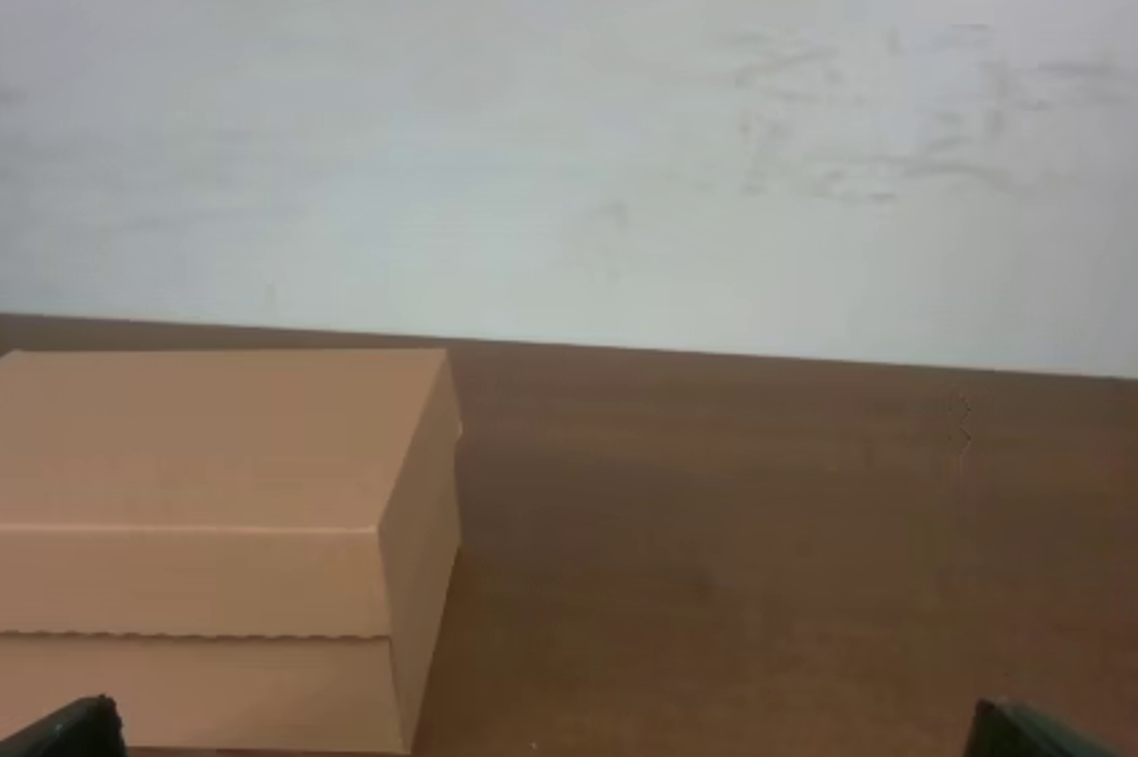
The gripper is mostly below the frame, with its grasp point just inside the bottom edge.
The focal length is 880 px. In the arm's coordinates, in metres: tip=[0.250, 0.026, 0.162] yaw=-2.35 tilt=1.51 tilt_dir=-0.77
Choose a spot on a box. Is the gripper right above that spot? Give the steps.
Box: at (150, 528)
Going straight down, the gripper lands: below the image
Offset right in the image ≈ -0.125 m
Offset up in the image ≈ 0.149 m
Image right, in the arm's axes = (cos(yaw), sin(yaw)) = (cos(-2.35), sin(-2.35)) = (-0.703, -0.711)
Image up, in the arm's axes = (-sin(yaw), cos(yaw)) = (0.711, -0.703)
Move = offset right × image right + offset up × image up = -0.125 × (-0.703, -0.711) + 0.149 × (0.711, -0.703) = (0.194, -0.016) m
Goal = tip + move = (0.250, 0.026) + (0.194, -0.016) = (0.444, 0.010) m
Distance to move = √(0.194² + (-0.016)²) = 0.195 m
Lined up (within 0.02 m)? 0.195 ≥ 0.02, so no
